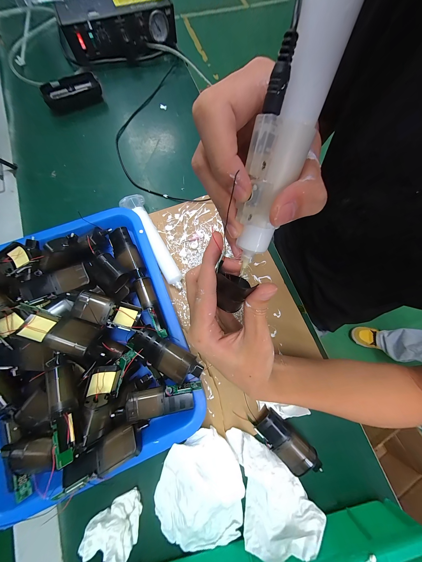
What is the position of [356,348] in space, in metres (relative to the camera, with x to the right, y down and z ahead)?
(0.879, 0.410, 1.108)

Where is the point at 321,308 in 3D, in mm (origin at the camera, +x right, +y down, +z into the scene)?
(241, 60, 399)

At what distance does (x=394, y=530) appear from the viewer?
0.612 feet

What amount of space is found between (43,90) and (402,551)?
33.27 inches

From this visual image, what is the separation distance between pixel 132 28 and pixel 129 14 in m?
0.027

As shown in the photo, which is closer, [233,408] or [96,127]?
[233,408]

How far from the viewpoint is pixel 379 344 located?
36.59 inches

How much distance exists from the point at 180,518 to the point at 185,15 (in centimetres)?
294.6

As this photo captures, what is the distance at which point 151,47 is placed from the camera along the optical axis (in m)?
0.424

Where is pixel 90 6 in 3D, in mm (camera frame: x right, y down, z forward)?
(-247, -561, 374)

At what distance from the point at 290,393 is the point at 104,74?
0.709m

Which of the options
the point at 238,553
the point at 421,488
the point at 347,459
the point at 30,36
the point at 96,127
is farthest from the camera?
the point at 421,488

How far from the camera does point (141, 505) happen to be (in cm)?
21.8

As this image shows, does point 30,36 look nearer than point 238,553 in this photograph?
No

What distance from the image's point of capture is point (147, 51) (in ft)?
1.397

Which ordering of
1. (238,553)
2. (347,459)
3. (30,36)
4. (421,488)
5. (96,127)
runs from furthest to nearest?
(421,488) > (30,36) > (96,127) > (347,459) > (238,553)

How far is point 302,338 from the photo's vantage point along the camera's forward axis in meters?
0.282

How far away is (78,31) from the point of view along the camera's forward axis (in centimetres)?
38.5

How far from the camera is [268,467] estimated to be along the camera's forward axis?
0.222 meters

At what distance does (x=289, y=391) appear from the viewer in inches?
7.52

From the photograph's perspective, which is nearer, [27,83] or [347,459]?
[347,459]

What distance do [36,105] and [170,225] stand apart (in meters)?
0.389

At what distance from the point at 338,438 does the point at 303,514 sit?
0.102 metres
